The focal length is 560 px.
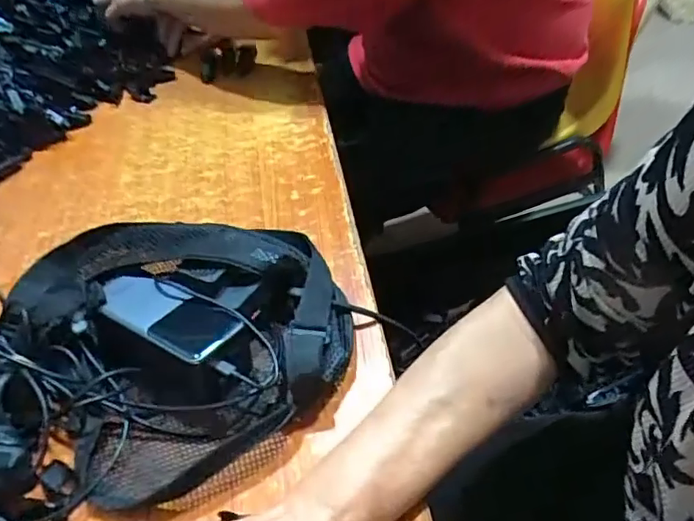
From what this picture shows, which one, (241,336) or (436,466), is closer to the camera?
(436,466)

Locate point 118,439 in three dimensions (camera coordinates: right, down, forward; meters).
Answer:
(-0.167, 0.131, 0.411)

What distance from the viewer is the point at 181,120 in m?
0.739

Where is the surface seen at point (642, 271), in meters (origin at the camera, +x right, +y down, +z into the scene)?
(0.164, 0.006, 0.308)

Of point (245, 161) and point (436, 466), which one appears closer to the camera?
point (436, 466)

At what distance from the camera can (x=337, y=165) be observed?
62.7 centimetres

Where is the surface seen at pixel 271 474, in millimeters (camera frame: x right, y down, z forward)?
(-51, 144, 378)

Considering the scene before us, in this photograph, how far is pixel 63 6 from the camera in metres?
0.898

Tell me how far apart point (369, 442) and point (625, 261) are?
0.614 ft

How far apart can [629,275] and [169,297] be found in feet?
1.055

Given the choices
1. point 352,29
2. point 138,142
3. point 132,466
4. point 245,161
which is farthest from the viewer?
point 352,29

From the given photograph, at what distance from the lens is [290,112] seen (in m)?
0.718

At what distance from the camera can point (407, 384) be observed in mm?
375

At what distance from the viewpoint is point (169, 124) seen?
2.426ft

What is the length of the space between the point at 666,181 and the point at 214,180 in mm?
476

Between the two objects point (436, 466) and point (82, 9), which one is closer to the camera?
point (436, 466)

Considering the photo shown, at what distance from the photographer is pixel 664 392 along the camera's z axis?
11.80 inches

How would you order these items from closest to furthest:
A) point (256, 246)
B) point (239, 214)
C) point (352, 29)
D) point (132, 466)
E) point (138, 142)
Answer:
point (132, 466) → point (256, 246) → point (239, 214) → point (138, 142) → point (352, 29)

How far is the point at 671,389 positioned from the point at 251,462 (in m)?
0.265

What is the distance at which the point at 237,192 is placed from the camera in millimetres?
616

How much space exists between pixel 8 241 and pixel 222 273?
11.83 inches

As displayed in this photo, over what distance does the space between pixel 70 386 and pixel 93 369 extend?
2.2 cm

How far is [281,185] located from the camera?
61.6 cm
